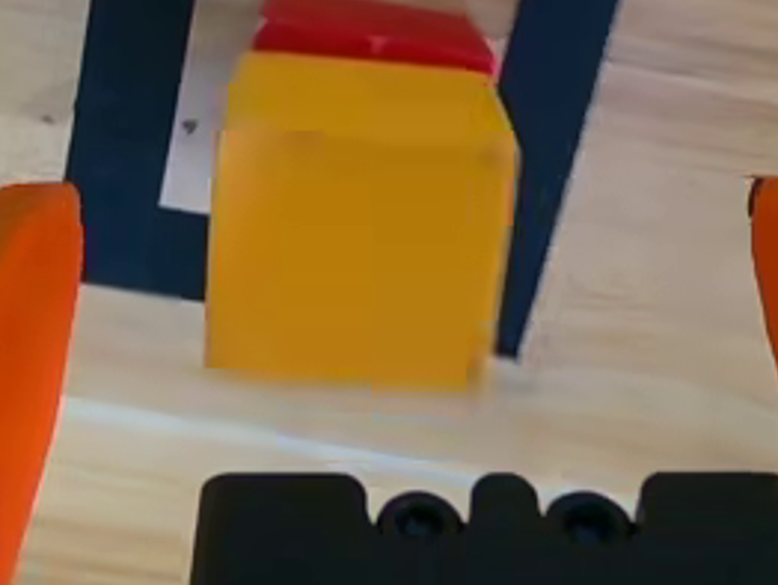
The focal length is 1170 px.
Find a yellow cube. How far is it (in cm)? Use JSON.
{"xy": [366, 173], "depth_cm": 15.5}
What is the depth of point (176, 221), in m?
0.241
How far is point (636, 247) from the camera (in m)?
0.245
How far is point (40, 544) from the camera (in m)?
0.263
